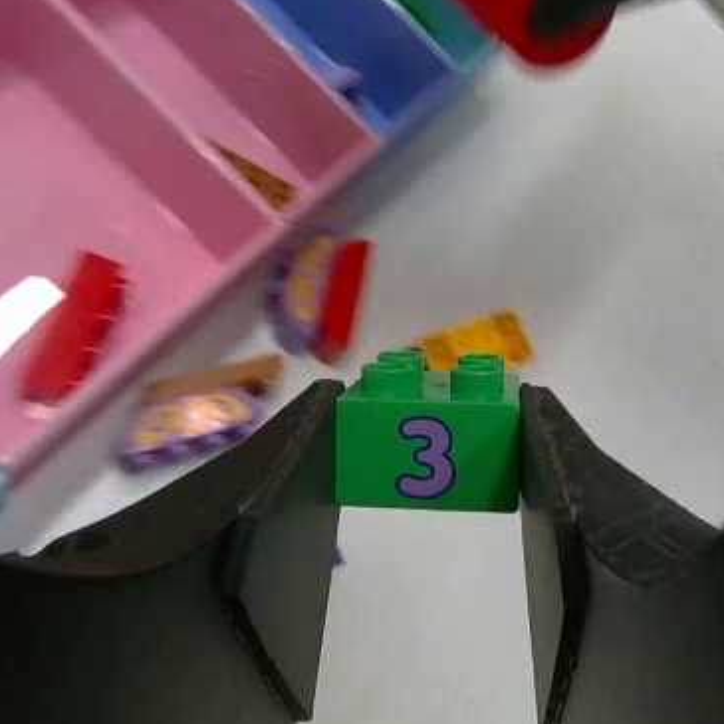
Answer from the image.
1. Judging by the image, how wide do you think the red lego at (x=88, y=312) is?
Approximately 0.023m.
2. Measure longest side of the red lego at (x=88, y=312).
Approximately 0.068m.
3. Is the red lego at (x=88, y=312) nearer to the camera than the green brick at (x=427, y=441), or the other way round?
The green brick.
